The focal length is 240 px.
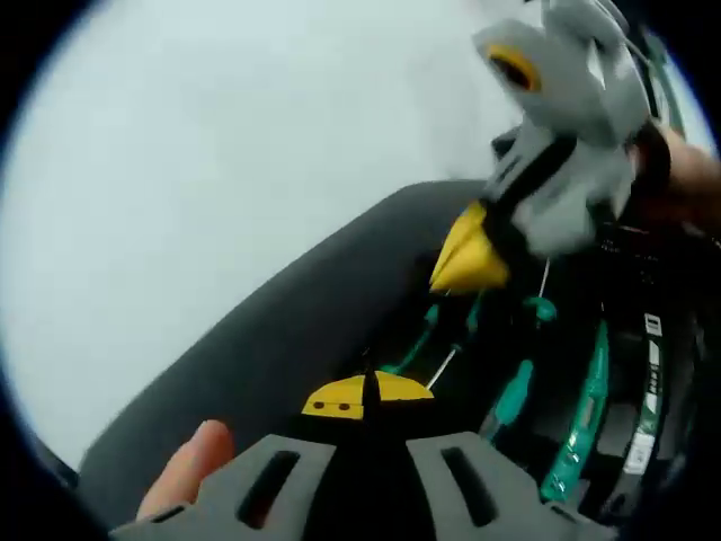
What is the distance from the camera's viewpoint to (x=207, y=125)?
264mm

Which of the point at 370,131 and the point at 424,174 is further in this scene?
the point at 424,174

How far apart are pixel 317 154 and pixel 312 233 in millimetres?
162

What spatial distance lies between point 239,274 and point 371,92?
55.8cm

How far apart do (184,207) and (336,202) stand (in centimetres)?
30.2

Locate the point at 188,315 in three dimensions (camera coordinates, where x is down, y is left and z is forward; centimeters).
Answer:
(6.8, 27.1, 28.8)

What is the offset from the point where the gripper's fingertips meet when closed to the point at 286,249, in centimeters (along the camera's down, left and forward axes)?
(-8.8, 13.9, 28.8)

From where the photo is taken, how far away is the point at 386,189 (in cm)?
60.0

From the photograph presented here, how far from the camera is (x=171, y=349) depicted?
0.26 metres

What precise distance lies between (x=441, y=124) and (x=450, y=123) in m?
0.09

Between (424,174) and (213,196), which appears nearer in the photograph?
(213,196)

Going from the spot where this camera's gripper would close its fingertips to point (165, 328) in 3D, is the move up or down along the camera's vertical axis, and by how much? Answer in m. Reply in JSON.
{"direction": "down", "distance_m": 0.037}

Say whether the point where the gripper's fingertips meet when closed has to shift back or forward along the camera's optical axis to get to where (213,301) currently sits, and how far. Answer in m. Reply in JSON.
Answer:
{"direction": "forward", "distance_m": 0.194}

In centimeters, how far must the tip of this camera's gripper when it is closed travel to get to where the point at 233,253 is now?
30.8

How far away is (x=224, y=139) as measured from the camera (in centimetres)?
29.2

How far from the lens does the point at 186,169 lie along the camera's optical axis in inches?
10.14

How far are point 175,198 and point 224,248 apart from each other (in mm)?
116

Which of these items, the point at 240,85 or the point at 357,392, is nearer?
the point at 357,392

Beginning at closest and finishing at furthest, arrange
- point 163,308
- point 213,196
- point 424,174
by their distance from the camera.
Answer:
point 163,308 → point 213,196 → point 424,174

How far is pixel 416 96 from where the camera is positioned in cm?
66.5

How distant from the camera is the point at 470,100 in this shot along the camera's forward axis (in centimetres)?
85.7

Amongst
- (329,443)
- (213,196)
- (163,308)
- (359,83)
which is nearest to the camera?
(329,443)

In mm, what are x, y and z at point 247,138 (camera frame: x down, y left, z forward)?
(-223, 200, 321)

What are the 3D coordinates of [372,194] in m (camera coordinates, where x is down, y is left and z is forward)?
(-0.185, -0.016, 0.561)

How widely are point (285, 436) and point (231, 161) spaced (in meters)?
0.39

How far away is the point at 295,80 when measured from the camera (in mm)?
358

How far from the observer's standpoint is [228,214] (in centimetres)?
32.3
